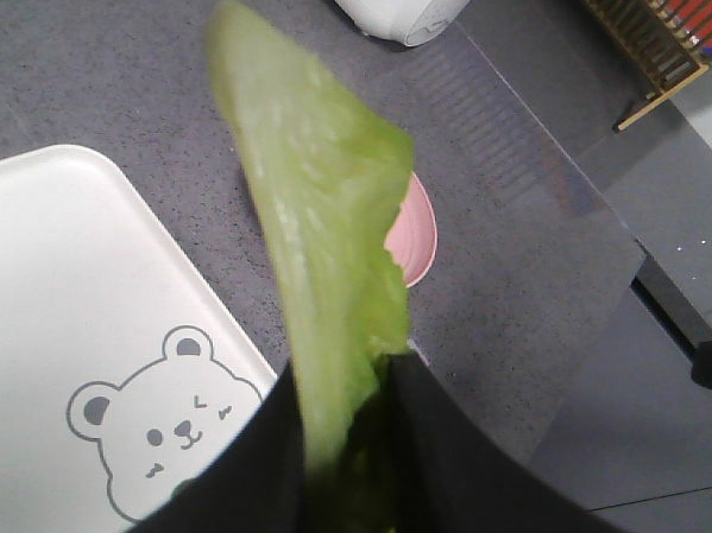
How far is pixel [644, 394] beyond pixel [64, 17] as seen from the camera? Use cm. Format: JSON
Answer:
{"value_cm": 51.1}
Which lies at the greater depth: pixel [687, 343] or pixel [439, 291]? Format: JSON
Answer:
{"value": "pixel [687, 343]"}
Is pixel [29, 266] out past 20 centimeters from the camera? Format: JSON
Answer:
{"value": true}
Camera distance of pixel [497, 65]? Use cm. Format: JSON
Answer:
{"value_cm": 90.9}
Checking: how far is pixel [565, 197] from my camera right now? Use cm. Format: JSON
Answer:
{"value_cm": 82.6}
